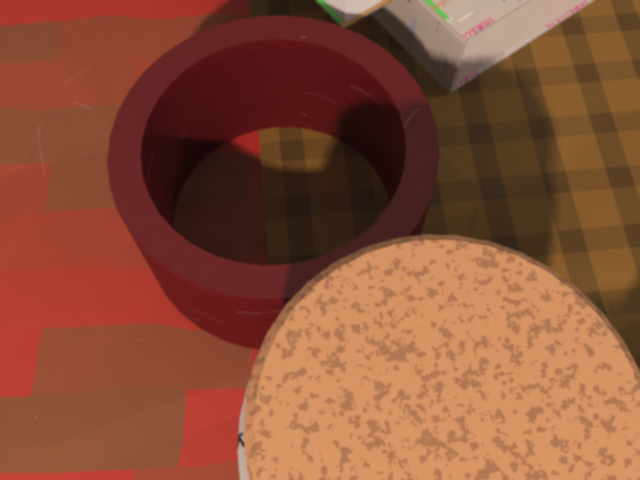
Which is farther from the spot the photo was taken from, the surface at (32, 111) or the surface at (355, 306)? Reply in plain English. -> It would be the surface at (32, 111).
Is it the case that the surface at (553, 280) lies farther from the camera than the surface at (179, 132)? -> No
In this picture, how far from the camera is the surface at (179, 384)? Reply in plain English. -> Approximately 22.7 centimetres.
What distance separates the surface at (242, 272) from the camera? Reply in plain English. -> Looks like 18.8 centimetres.
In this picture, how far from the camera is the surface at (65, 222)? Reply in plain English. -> Estimated at 25.1 centimetres.
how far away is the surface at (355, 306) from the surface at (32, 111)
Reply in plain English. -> Close to 19.6 centimetres.
